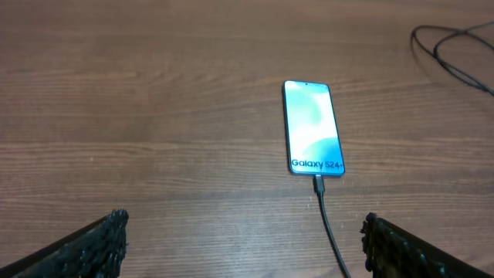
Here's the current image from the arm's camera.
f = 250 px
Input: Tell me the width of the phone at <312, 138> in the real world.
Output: Roughly 7.5 cm.
